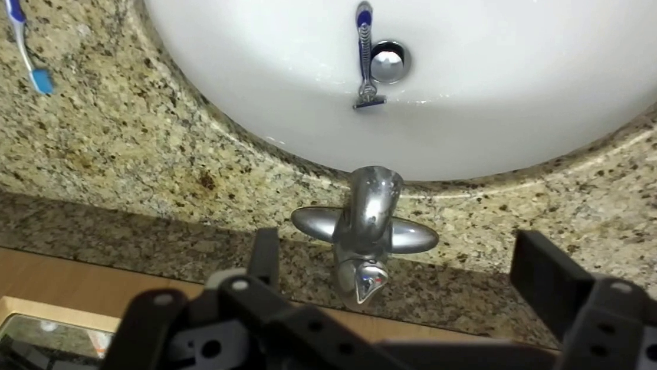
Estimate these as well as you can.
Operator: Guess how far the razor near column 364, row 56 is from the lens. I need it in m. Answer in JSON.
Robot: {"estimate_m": 0.34}
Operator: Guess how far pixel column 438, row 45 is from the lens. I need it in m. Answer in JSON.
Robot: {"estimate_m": 0.33}
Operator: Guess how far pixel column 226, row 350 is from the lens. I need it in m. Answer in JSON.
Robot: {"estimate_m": 0.11}
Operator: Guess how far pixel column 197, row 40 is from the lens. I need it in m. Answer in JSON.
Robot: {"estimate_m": 0.36}
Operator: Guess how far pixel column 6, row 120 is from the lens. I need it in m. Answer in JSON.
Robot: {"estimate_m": 0.45}
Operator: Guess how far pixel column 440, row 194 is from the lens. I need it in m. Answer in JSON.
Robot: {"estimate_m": 0.42}
